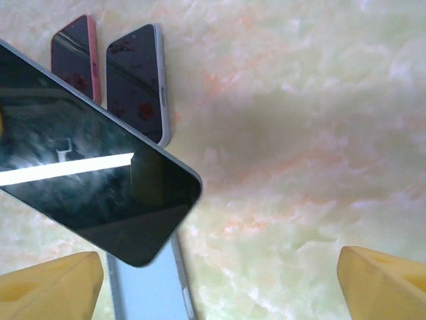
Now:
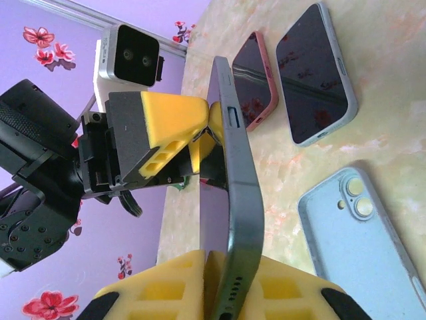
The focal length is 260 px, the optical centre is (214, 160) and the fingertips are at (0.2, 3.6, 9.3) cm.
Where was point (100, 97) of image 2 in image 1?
out of view
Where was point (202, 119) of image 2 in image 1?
out of view
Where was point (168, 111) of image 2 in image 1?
out of view
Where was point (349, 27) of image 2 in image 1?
[176, 62]
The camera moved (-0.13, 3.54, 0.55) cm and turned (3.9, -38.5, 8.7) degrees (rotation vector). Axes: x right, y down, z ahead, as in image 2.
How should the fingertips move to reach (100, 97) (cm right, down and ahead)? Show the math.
Same point in image 1: out of view, so can't triangulate
Depth by eye ≈ 21.1 cm
Right of the camera = (x - centre x) × depth / focal length = (100 - 214) × 21.1 / 260 = -9.3 cm
Down from the camera = (y - centre y) × depth / focal length = (97 - 160) × 21.1 / 260 = -5.1 cm
Offset = (right, down, depth) - fingertips = (-9.3, -5.1, 21.1) - (0.2, 3.6, 9.3) = (-9.5, -8.7, 11.8) cm
Is that point where the fingertips would close? no
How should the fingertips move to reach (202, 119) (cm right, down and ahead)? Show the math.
Same point in image 1: out of view, so can't triangulate
Depth by eye ≈ 15.4 cm
Right of the camera = (x - centre x) × depth / focal length = (202 - 214) × 15.4 / 260 = -0.7 cm
Down from the camera = (y - centre y) × depth / focal length = (119 - 160) × 15.4 / 260 = -2.4 cm
Offset = (right, down, depth) - fingertips = (-0.7, -2.4, 15.4) - (0.2, 3.6, 9.3) = (-0.9, -6.0, 6.1) cm
Is that point where the fingertips would close? no
